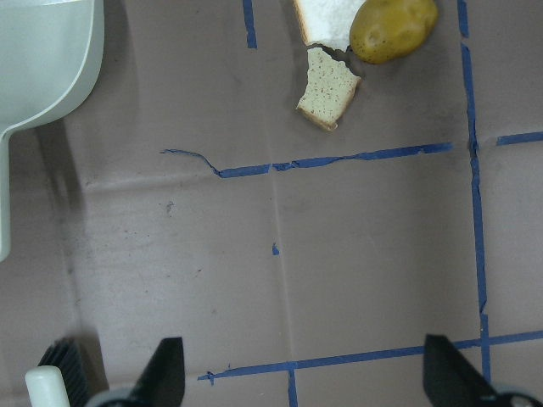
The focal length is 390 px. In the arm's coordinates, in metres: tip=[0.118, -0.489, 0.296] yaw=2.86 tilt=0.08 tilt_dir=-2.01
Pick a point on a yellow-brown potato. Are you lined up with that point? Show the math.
Yellow-brown potato: at (393, 28)
Going straight down, the gripper lands at: (281, 244)
Gap right in the picture ≈ 0.111 m
Gap up in the picture ≈ 0.221 m
Picture right, in the arm's axes = (cos(yaw), sin(yaw)) = (cos(2.86), sin(2.86)) = (-0.961, 0.278)
Picture up, in the arm's axes = (-sin(yaw), cos(yaw)) = (-0.278, -0.961)
Move = gap right × picture right + gap up × picture up = 0.111 × (-0.961, 0.278) + 0.221 × (-0.278, -0.961) = (-0.168, -0.182) m
Target = tip + move = (0.118, -0.489) + (-0.168, -0.182) = (-0.050, -0.671) m
Distance to move = √((-0.168)² + (-0.182)²) = 0.248 m
Lined up (within 0.02 m)? 0.248 ≥ 0.02, so no
